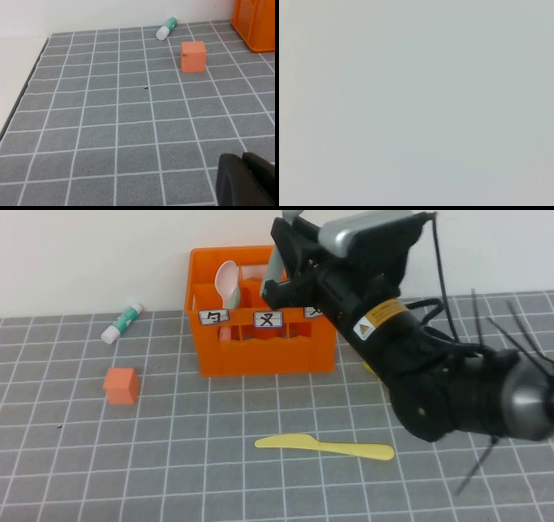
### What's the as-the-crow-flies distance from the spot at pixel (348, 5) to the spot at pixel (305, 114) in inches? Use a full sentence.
As the crow flies, the spot at pixel (348, 5) to the spot at pixel (305, 114) is 5.3 inches.

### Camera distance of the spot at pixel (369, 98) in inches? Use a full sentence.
The spot at pixel (369, 98) is at a depth of 17.4 inches.

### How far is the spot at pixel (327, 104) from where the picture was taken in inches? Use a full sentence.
The depth of the spot at pixel (327, 104) is 18.5 inches.

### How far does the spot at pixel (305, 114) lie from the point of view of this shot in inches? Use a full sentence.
The depth at the spot at pixel (305, 114) is 19.1 inches.

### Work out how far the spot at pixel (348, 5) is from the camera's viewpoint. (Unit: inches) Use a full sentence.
By my estimate, the spot at pixel (348, 5) is 16.5 inches from the camera.

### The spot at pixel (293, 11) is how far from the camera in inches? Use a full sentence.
In this image, the depth of the spot at pixel (293, 11) is roughly 17.6 inches.

